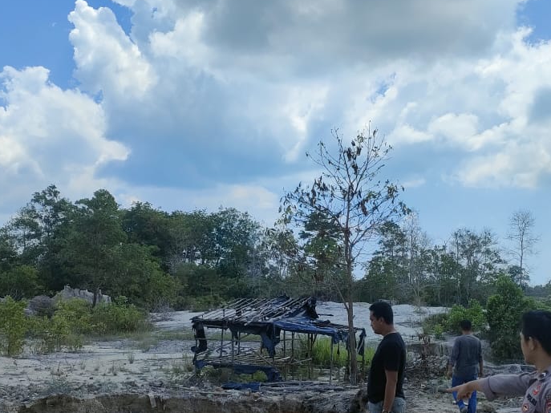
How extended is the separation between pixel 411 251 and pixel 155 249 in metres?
19.0

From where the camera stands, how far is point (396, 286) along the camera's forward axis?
33314mm

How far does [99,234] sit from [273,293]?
413 inches

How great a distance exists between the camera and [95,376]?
42.6 feet

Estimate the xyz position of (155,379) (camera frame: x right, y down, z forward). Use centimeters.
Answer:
(-263, 381, 1248)

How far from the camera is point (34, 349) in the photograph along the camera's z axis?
17.9 m

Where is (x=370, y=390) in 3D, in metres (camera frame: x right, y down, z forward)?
(0.82, 1.58, 4.76)

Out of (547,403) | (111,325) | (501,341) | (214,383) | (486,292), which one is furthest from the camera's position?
(486,292)

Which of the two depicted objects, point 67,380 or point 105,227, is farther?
point 105,227

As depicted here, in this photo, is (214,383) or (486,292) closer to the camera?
(214,383)

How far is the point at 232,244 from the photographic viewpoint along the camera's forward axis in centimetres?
4842

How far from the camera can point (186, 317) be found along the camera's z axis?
31833 mm

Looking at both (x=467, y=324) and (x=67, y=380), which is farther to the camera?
(x=67, y=380)

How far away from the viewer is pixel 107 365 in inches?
602

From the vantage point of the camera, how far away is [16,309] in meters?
16.9

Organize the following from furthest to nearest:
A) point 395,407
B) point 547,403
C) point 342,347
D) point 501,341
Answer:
1. point 501,341
2. point 342,347
3. point 395,407
4. point 547,403

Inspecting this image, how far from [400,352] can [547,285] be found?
39.9 meters

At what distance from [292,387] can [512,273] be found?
100 feet

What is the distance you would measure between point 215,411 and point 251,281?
3001 centimetres

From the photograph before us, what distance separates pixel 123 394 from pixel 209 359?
3.54 metres

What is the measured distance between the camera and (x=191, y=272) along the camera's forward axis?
41.7m

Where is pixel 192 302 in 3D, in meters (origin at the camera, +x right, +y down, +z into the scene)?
(-5.31, 6.22, 36.71)

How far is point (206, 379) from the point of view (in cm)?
1202
